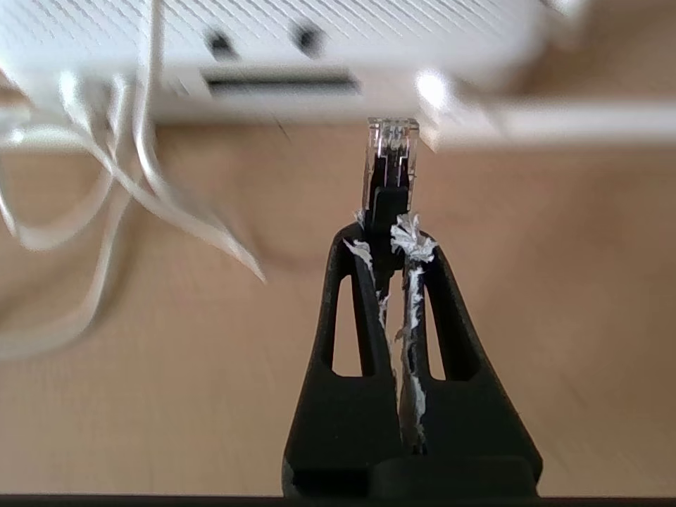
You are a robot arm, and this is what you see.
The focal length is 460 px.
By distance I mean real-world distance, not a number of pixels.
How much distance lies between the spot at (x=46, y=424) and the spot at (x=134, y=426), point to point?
3.4 cm
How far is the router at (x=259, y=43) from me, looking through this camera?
18.0 cm
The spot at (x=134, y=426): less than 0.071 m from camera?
no
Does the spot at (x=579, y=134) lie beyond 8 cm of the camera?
yes
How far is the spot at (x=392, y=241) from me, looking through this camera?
11.6 cm
